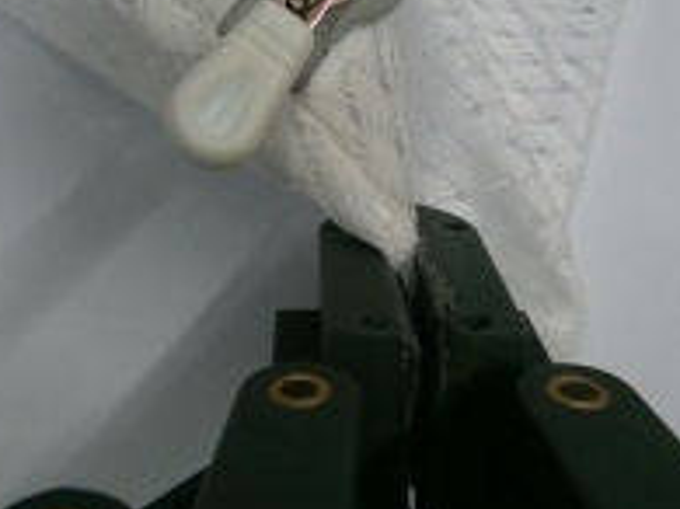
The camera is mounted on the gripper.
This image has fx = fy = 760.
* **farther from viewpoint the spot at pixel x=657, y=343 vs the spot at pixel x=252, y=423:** The spot at pixel x=657, y=343.
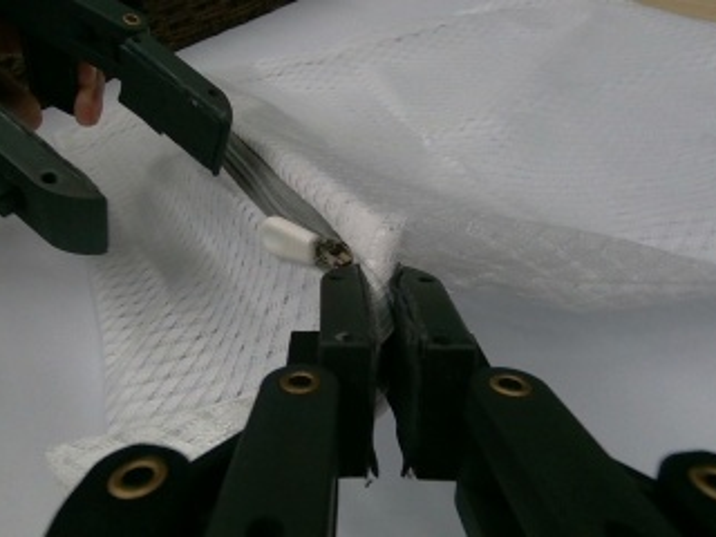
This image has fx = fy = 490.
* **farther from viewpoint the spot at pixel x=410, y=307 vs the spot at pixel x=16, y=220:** The spot at pixel x=16, y=220.
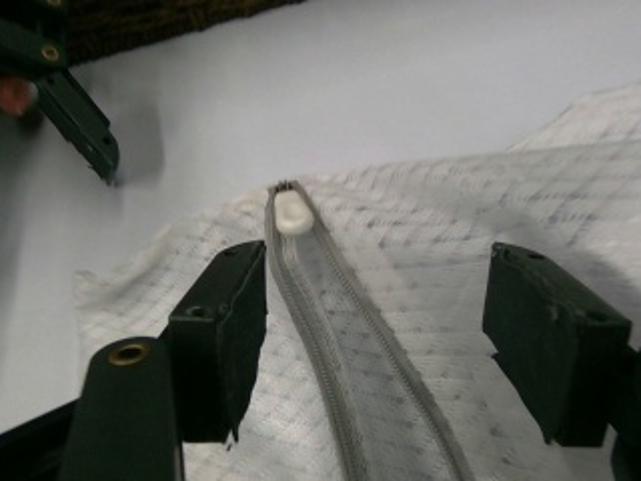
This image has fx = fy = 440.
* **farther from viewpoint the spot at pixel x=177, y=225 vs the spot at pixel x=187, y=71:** The spot at pixel x=187, y=71.
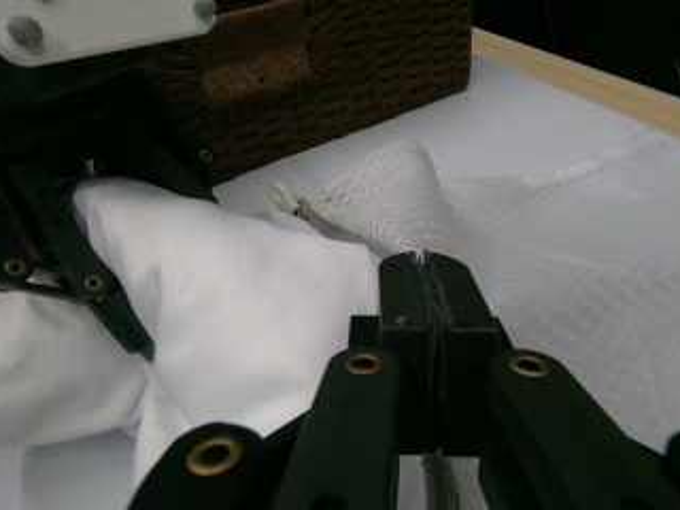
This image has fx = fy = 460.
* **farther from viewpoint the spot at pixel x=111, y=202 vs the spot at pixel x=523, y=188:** The spot at pixel x=523, y=188.
